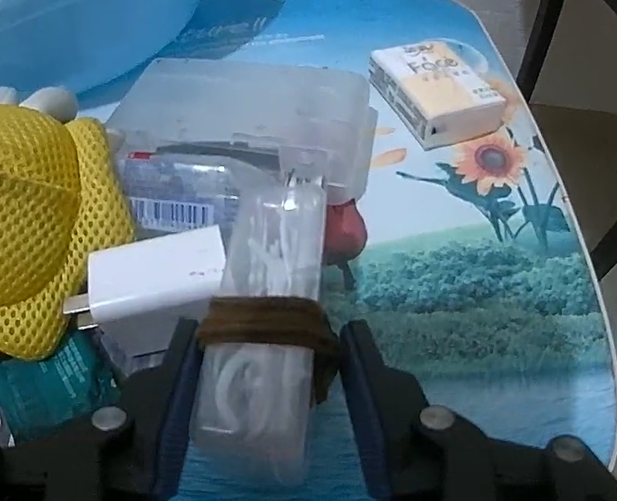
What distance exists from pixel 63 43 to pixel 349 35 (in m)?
0.176

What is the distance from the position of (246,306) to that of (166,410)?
0.117 feet

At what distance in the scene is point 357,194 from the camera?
0.195 m

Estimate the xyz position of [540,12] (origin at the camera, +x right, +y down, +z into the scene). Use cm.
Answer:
(39.8, -38.4, 61.2)

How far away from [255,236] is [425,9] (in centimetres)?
25.8

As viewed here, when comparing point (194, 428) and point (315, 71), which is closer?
point (194, 428)

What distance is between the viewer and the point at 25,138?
0.132 m

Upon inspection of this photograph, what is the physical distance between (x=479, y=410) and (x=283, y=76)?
160 mm

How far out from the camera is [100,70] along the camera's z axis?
22.4cm

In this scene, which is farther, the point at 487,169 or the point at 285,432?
the point at 487,169

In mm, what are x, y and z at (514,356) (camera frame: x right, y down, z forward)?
(77, 40, 154)

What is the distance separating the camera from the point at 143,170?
15.9cm

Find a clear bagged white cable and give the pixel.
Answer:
(258,380)

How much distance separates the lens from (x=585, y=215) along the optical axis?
84.4 centimetres

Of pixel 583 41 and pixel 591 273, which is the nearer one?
pixel 591 273

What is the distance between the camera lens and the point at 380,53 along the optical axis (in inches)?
8.80

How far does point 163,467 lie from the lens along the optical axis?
73 mm

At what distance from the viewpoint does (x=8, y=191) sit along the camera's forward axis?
0.123 meters
